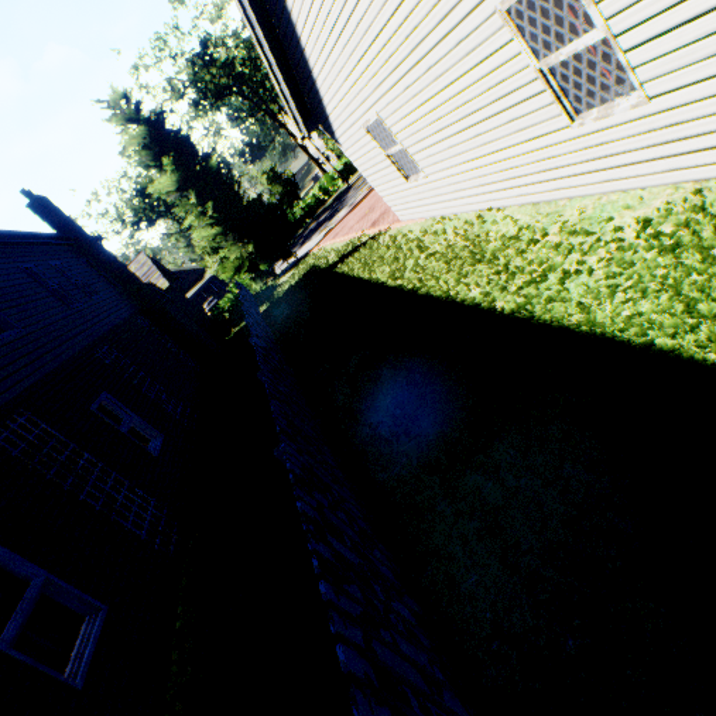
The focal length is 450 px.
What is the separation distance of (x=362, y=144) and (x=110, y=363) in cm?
789

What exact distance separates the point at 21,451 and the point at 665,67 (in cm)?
851

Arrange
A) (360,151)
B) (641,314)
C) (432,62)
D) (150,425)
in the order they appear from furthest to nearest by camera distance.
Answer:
1. (360,151)
2. (150,425)
3. (432,62)
4. (641,314)

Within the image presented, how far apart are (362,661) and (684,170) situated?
5.36 meters

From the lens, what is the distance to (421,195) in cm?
1000

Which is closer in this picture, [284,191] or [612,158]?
[612,158]

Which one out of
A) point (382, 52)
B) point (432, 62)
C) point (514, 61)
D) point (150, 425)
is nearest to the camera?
point (514, 61)

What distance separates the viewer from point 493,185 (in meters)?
7.56

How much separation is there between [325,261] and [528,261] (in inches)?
476

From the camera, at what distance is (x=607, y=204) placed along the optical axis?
564 cm

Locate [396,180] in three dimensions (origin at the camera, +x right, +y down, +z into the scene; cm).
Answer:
(86, -410, 1036)

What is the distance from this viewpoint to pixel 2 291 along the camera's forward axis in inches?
360

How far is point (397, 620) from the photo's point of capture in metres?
2.86

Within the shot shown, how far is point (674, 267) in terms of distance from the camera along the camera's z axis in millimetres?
4051

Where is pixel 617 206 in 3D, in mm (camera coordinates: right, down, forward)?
(3027, -1777, 5442)

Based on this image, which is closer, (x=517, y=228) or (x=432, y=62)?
(x=432, y=62)

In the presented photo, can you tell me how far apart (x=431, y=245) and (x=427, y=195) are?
4.78ft

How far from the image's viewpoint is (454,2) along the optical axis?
5.12 meters

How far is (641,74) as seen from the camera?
425 centimetres

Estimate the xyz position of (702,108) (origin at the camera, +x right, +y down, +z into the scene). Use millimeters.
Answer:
(3018, -2204, 4113)

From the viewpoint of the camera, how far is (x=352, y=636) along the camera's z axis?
7.27 ft

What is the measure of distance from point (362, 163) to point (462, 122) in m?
4.70
